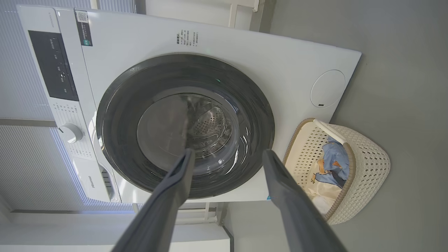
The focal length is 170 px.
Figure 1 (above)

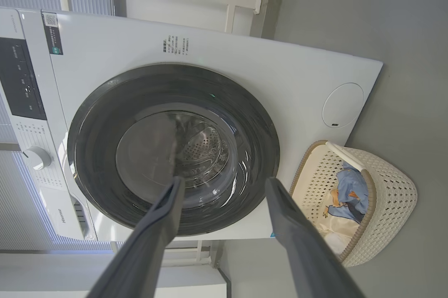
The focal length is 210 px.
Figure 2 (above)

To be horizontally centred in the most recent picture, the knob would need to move right.
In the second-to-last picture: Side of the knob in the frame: left.
